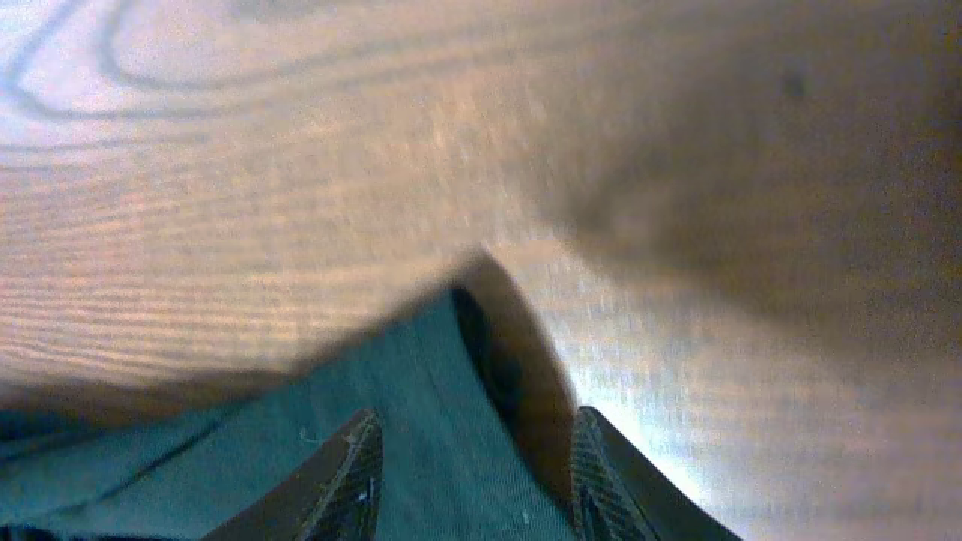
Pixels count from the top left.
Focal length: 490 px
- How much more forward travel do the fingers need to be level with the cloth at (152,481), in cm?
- about 8.1 cm
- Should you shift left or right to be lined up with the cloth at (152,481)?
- left
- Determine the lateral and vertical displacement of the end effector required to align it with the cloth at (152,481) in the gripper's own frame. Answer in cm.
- 14.3 cm to the left; 10.2 cm down
